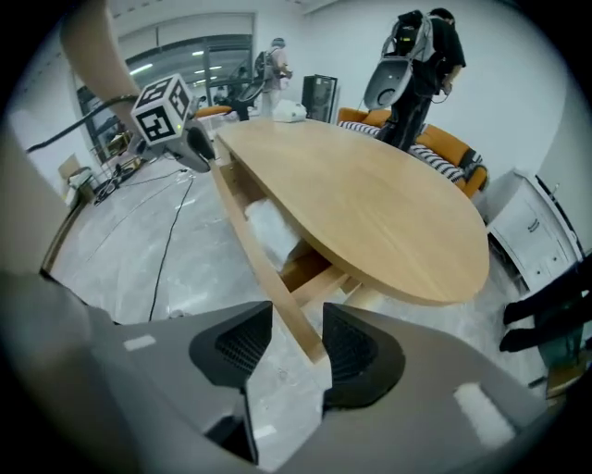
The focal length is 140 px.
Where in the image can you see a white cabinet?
[541, 231]

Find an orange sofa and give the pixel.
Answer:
(445, 149)

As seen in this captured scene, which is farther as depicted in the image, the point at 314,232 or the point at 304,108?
the point at 304,108

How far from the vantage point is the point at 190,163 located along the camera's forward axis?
8.81 inches

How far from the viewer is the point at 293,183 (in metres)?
0.169

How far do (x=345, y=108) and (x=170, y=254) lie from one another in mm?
2251

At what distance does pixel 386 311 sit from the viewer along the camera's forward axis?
1.465ft

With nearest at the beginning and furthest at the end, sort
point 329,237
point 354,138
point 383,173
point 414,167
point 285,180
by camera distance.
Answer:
point 329,237 → point 285,180 → point 383,173 → point 414,167 → point 354,138

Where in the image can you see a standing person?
(417,56)

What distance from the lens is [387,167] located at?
0.235m

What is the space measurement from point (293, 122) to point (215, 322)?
0.719 m

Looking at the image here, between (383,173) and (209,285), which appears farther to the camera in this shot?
(209,285)

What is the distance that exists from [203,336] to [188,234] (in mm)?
839

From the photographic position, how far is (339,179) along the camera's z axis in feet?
0.598

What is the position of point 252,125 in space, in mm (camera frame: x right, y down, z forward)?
(-184, -449, 477)

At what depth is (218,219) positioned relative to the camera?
0.747m

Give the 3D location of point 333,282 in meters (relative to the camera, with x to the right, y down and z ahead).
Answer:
(0.036, 0.049, 0.136)

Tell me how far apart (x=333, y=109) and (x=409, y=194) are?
299.4cm

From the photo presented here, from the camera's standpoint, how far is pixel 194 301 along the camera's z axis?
0.460m

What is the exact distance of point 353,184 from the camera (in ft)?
0.574
